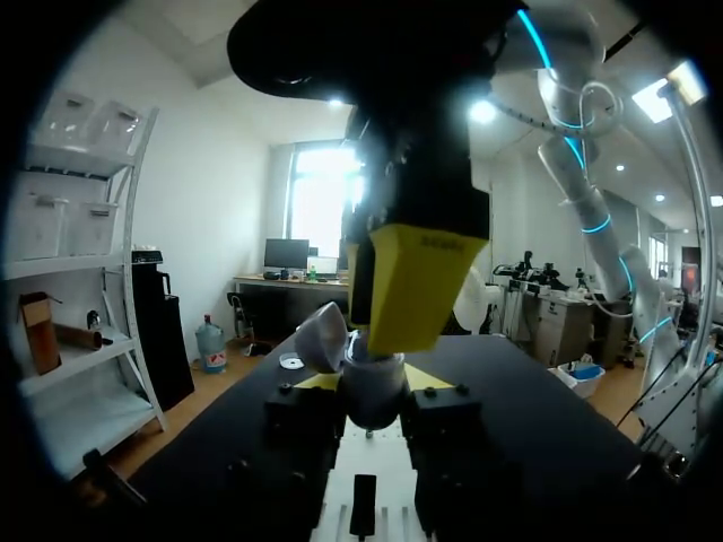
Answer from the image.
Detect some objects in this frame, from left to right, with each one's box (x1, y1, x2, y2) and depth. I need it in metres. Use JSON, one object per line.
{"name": "blue water bottle", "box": [195, 314, 226, 373], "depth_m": 1.534}
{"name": "wooden desk", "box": [234, 274, 348, 292], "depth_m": 2.172}
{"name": "black computer monitor", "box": [264, 239, 310, 270], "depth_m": 2.628}
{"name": "gray cabinet", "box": [533, 299, 592, 367], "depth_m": 1.313}

